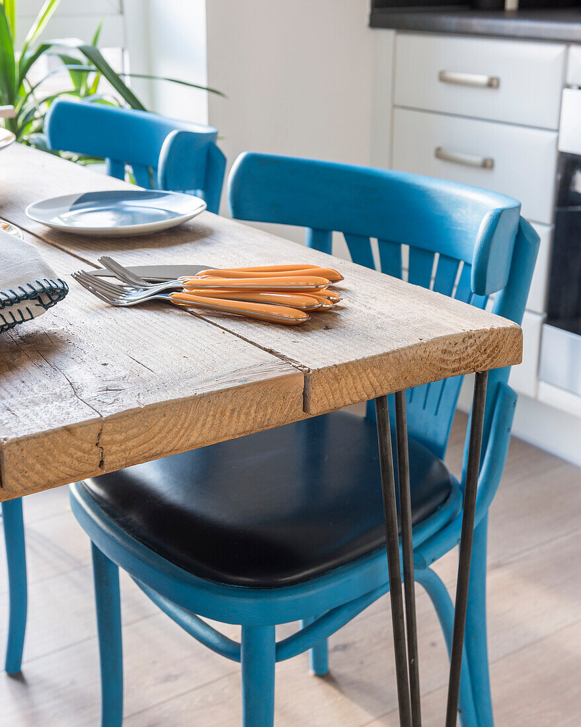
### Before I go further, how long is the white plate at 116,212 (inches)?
Somewhere around 7.9 inches.

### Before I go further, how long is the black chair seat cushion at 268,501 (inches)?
Somewhere around 14.5 inches.

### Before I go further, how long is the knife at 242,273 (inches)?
Somewhere around 9.3 inches.

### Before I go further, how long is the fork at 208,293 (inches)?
Somewhere around 9.0 inches.

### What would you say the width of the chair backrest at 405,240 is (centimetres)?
roughly 37.0 centimetres

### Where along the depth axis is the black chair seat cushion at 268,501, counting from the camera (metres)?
I'd estimate 1.360 metres.

